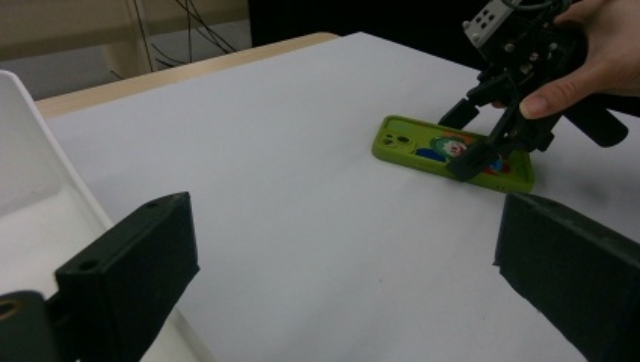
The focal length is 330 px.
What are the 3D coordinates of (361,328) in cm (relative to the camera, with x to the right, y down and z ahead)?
(2.5, 8.7, 19.5)

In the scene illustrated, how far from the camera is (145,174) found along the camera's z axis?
0.288 meters

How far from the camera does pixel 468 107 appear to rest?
0.345 meters

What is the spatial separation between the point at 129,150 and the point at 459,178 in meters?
0.322

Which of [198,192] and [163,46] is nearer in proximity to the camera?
[198,192]

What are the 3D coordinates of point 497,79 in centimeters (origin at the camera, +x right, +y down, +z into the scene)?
(17.4, -10.0, 31.8)

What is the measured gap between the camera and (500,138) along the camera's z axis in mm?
267

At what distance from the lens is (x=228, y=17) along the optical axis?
1773mm

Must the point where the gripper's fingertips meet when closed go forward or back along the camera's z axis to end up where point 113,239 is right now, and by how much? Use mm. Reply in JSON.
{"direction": "back", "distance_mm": 46}

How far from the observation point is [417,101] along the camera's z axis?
446 millimetres

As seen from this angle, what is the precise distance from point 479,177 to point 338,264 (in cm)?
17.3

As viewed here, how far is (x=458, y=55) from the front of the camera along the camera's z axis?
3.564 ft

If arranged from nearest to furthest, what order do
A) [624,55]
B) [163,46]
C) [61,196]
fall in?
[624,55] < [61,196] < [163,46]

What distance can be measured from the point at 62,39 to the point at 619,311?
5.948 ft

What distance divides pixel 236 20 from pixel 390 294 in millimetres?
1939

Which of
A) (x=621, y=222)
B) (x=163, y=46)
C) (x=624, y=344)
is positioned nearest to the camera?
(x=624, y=344)

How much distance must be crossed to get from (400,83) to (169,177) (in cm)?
35.2

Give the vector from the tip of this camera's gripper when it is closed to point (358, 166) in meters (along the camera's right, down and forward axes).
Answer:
(0.030, -0.023, 0.215)

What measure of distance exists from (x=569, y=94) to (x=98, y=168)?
38.1 centimetres

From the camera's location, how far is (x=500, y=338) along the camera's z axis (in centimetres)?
19.7

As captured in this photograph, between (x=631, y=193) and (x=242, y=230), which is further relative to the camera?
(x=631, y=193)

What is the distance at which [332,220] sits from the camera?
0.264 metres

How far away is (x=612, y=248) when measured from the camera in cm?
6.1

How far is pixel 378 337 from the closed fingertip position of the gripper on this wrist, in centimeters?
11.7

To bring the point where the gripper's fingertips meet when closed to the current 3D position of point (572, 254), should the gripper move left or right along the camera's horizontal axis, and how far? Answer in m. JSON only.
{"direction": "right", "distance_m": 0.044}

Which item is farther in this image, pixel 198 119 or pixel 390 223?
pixel 198 119

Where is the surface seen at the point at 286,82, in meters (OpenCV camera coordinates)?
(-0.047, -0.144, 0.474)
